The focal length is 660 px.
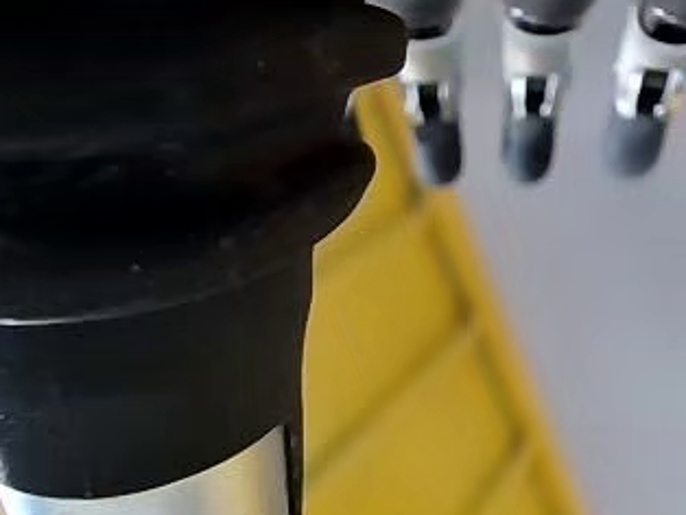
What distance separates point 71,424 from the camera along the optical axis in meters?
0.062

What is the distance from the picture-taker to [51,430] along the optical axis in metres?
0.062

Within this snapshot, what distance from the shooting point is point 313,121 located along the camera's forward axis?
64mm

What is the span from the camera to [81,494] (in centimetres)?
6.8

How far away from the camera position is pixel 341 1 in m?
0.062

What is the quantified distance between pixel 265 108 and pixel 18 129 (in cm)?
1.7

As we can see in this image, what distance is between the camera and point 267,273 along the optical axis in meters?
0.062

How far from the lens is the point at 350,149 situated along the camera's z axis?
0.239ft

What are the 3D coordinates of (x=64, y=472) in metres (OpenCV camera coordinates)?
(-0.025, 0.020, 0.066)

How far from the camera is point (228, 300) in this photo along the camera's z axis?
0.061 metres

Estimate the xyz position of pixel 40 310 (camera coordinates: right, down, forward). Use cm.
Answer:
(-2.1, 0.4, 5.1)

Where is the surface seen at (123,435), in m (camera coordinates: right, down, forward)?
(-0.019, 0.016, 0.064)

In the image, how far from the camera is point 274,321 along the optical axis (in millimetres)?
70
